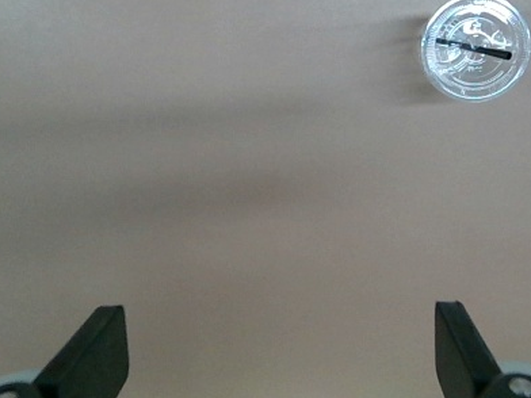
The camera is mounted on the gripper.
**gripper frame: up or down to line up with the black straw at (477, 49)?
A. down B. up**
B.

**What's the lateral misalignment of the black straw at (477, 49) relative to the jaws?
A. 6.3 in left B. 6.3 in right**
B.

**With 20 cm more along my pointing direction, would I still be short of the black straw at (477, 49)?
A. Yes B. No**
A.

